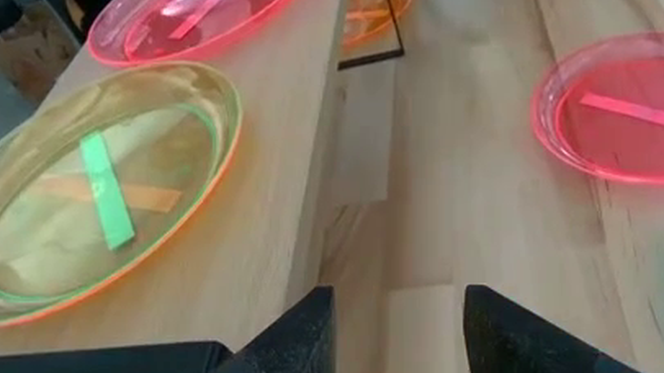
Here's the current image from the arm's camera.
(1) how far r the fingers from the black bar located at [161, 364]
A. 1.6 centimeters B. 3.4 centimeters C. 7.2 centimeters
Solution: C
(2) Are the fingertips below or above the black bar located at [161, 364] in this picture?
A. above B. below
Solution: A
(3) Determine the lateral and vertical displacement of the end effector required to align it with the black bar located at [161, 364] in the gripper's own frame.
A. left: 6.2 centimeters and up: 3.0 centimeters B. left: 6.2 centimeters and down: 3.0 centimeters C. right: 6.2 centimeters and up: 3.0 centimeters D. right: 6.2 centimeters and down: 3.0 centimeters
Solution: B
